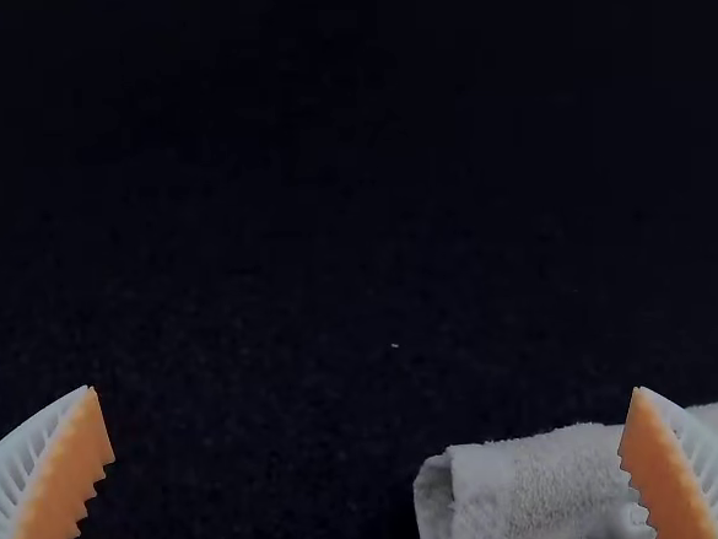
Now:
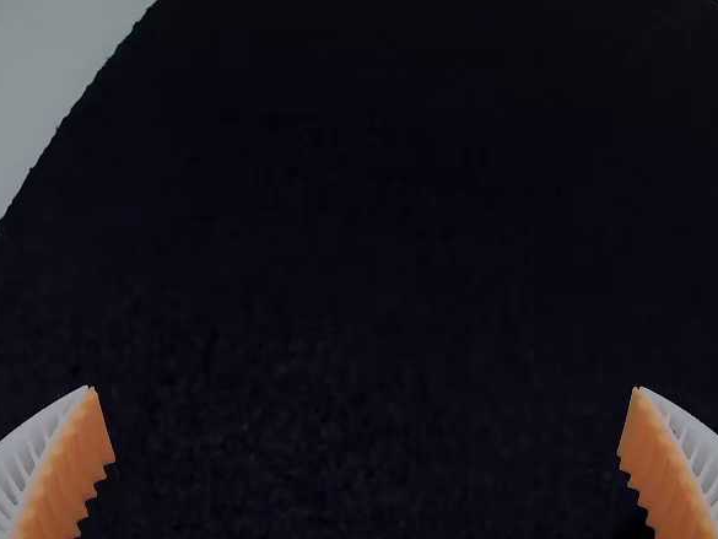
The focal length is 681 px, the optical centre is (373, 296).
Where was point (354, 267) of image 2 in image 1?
[45, 254]
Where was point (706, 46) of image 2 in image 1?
out of view
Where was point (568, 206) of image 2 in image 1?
[293, 136]
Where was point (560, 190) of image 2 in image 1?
[284, 119]
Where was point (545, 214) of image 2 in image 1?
[263, 150]
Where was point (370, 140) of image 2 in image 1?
[75, 109]
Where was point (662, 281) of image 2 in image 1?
[413, 204]
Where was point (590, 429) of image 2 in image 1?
[316, 401]
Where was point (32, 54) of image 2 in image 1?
out of view
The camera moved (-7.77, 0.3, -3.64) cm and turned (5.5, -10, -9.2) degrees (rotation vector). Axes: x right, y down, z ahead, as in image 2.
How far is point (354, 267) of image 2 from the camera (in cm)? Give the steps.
In image 1: (45, 254)
Lens distortion: too large to triangulate
Estimated depth ≈ 30.3 cm
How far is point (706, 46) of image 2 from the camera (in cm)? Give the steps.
In image 1: out of view, so can't triangulate
Estimated depth ≈ 52.1 cm
